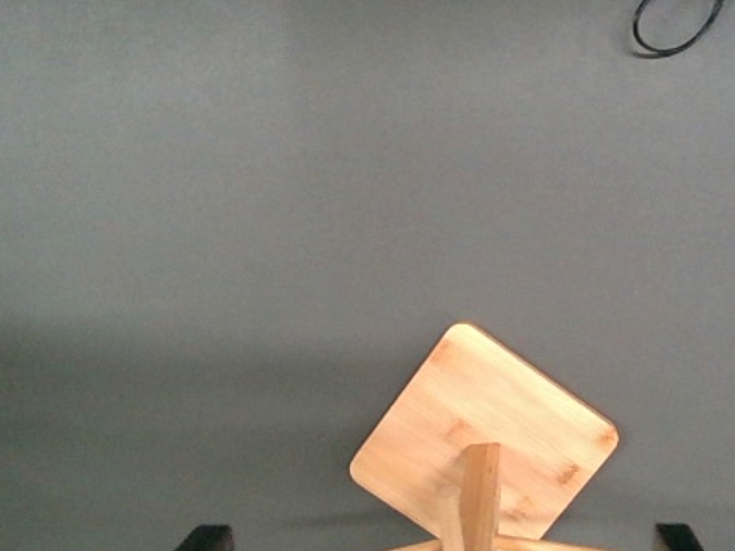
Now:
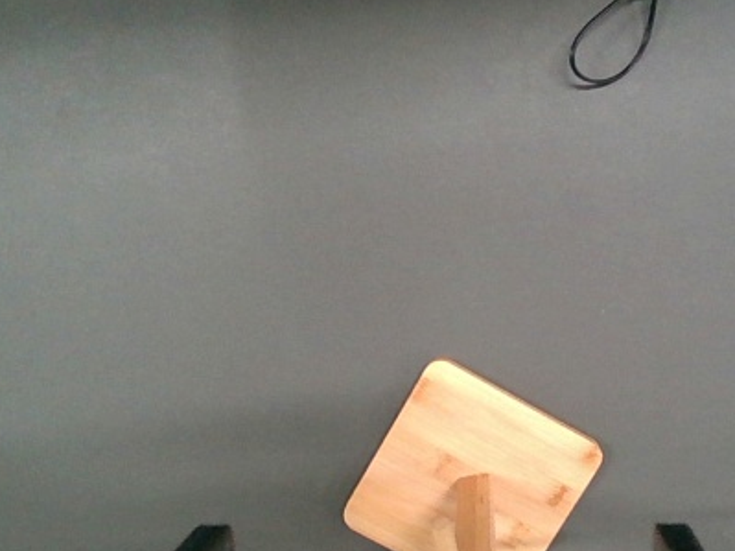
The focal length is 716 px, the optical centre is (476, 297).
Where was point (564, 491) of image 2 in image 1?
[575, 470]
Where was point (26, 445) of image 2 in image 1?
[44, 362]
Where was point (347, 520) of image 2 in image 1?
[352, 474]
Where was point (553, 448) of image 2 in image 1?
[569, 426]
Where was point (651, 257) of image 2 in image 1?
[693, 241]
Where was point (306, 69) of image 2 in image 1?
[358, 8]
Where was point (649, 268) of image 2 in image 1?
[690, 252]
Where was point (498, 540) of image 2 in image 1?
[502, 512]
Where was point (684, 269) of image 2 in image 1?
[726, 258]
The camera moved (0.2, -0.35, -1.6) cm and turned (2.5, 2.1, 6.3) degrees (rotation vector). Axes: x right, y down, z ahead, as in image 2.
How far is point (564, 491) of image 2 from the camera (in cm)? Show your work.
Same point in image 1: (575, 470)
Lens distortion: small
Corrected for the turn = (575, 470) rotated by (-2.5, -2.1, -6.3) degrees = (570, 492)
Parallax in x = 570 - 564 = 6 px, too small to triangulate
Depth by eye ~ 57.9 cm
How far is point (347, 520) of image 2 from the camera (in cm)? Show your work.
Same point in image 1: (352, 474)
Lens distortion: small
Corrected for the turn = (352, 474) rotated by (-2.5, -2.1, -6.3) degrees = (345, 523)
Parallax in y = 523 - 520 = 3 px, too small to triangulate
Depth by eye ~ 58.3 cm
